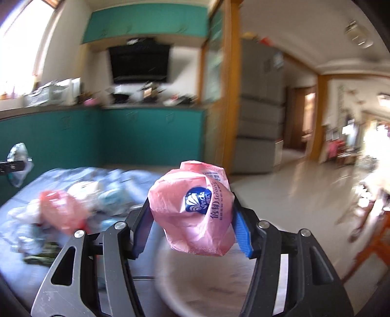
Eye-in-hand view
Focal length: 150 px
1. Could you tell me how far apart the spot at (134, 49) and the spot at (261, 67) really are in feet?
5.6 feet
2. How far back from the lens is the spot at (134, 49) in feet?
4.9 feet
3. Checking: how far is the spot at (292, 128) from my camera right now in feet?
13.0 feet
